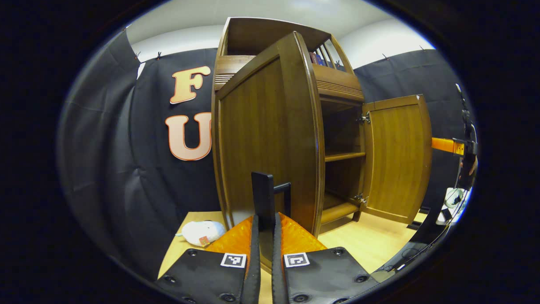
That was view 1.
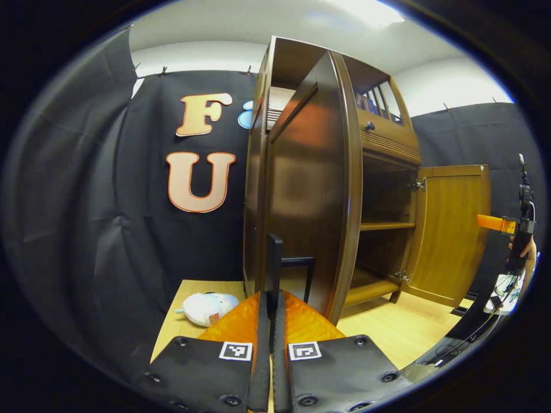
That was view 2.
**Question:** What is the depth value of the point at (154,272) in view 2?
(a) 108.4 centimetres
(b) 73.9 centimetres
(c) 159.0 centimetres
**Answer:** b

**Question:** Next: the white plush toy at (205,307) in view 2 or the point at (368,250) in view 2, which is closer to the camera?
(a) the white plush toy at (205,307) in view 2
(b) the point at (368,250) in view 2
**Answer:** a

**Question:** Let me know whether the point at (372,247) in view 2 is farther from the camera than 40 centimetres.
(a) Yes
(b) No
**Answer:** a

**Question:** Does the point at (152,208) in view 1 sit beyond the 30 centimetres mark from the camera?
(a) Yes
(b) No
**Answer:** a

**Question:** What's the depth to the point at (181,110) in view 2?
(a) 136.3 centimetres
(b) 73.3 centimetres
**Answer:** b

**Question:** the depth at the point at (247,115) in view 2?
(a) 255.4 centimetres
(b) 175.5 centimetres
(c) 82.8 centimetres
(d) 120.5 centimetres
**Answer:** c

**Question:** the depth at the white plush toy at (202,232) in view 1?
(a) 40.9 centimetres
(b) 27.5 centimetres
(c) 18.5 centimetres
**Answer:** a

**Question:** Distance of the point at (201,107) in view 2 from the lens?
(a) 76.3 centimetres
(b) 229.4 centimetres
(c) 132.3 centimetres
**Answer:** a

